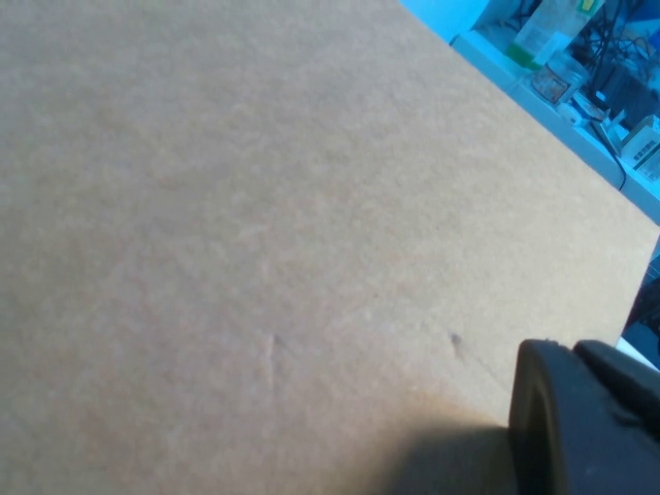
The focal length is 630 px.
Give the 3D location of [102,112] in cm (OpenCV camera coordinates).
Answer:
(-10.3, -6.3, 28.4)

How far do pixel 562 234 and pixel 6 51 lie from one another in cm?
31.6

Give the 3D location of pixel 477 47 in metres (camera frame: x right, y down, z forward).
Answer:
(0.301, -0.424, 1.302)

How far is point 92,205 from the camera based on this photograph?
250mm

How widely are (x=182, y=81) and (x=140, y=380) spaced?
0.17m

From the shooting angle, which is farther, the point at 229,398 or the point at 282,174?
the point at 282,174

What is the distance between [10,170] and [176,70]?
0.367ft

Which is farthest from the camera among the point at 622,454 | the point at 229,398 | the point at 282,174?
the point at 282,174

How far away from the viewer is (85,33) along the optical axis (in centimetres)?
31.3

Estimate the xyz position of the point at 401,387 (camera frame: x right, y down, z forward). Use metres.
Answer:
(0.029, 0.056, 0.262)

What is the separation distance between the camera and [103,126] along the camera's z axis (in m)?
0.28

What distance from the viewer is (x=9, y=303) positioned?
212 mm

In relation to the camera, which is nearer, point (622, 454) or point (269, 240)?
point (622, 454)

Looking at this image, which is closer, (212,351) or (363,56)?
(212,351)

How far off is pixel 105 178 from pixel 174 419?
10.8 cm

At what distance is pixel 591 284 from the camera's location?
368 mm

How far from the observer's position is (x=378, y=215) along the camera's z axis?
0.33 m

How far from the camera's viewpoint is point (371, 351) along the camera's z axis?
10.52 inches

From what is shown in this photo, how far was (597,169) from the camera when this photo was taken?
4.164ft

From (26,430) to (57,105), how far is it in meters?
0.15

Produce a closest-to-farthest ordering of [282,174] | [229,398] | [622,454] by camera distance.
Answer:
[622,454] → [229,398] → [282,174]

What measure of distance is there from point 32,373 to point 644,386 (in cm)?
17.8

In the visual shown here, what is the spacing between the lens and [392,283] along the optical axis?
0.30m
